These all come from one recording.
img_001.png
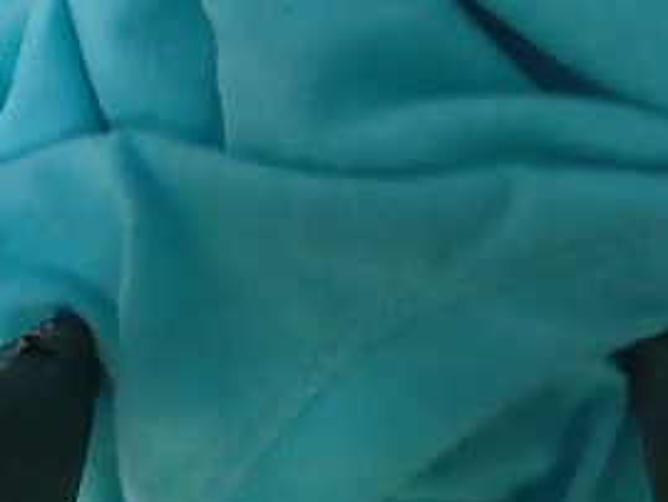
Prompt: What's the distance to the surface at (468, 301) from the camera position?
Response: 124 mm.

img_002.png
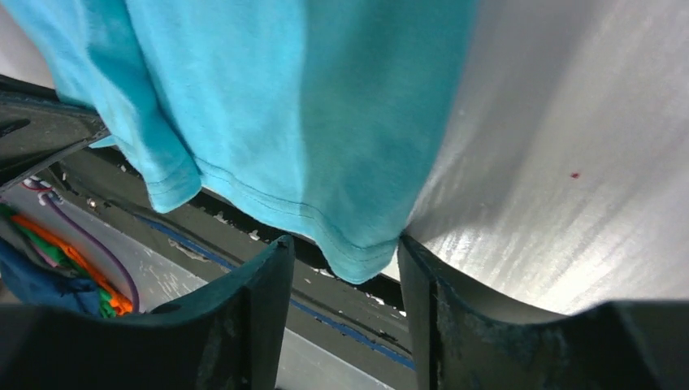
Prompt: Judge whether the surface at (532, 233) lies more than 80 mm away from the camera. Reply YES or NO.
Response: YES.

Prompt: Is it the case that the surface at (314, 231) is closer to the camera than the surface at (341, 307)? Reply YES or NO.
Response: YES.

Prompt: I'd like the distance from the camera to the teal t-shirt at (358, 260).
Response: 147 mm.

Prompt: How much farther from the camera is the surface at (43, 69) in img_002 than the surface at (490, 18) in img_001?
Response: 85 mm.

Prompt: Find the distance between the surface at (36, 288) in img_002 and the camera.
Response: 584 mm.

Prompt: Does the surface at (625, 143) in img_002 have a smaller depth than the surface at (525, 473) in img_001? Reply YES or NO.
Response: YES.

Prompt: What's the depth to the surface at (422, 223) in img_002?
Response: 136 mm.

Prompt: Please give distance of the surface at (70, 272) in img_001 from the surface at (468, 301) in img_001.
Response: 54 mm.

